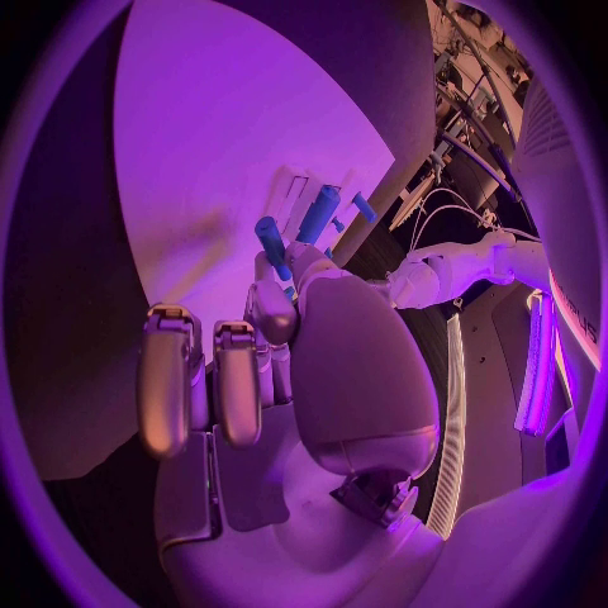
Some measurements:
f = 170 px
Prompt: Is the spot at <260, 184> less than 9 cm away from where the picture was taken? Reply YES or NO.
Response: NO

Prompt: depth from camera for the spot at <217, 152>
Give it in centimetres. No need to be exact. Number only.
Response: 8

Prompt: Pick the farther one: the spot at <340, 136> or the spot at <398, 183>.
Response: spot at <398, 183>

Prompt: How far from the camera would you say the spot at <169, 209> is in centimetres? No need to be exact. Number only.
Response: 8

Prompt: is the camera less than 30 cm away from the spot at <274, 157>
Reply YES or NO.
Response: YES

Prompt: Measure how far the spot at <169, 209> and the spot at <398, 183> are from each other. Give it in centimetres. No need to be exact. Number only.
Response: 57

